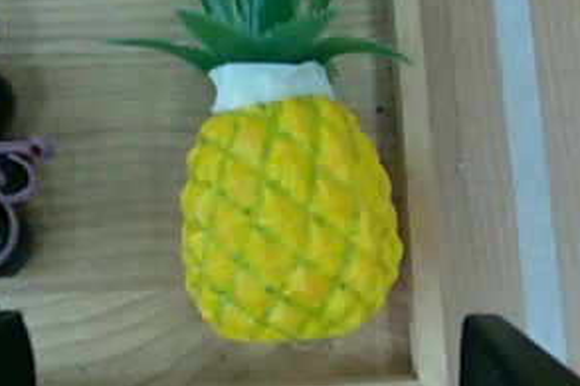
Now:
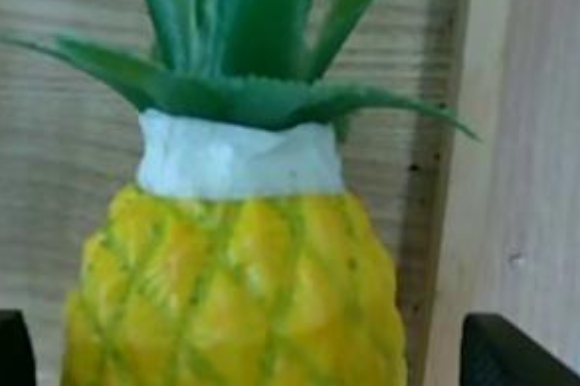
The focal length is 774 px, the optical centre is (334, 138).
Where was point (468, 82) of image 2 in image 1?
[402, 41]
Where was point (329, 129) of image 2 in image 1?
[323, 69]
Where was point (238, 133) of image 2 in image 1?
[272, 67]
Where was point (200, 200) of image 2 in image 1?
[258, 104]
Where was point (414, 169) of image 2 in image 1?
[380, 110]
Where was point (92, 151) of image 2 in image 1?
[167, 134]
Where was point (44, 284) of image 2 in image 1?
[147, 227]
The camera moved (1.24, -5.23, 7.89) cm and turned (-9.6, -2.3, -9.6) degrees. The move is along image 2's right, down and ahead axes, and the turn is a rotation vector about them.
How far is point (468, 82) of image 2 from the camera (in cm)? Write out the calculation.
Match in image 1: (402, 41)
Lens distortion: small
Corrected for the turn = (402, 41) rotated by (9.6, 2.3, 9.6) degrees = (463, -79)
Parallax in y = -79 − 82 = -161 px
Pixels from centre = -79 − 138 = -217 px
Depth = (focal length × move down − pixels from centre × move ahead) ÷ parallax = (774 × (-5.23) − (-217) × 7.89) ÷ (-161) = (-4048.02 − (-1712.13)) ÷ (-161) = -2335.89 ÷ (-161) = 14.5 cm
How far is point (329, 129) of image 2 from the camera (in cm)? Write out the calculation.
Match in image 1: (323, 69)
Lens distortion: small
Corrected for the turn = (323, 69) rotated by (9.6, 2.3, 9.6) degrees = (377, -63)
Parallax in y = -63 − 129 = -192 px
Pixels from centre = -63 − 138 = -201 px
Depth = (focal length × move down − pixels from centre × move ahead) ÷ parallax = (774 × (-5.23) − (-201) × 7.89) ÷ (-192) = (-4048.02 − (-1585.89)) ÷ (-192) = -2462.13 ÷ (-192) = 12.8 cm
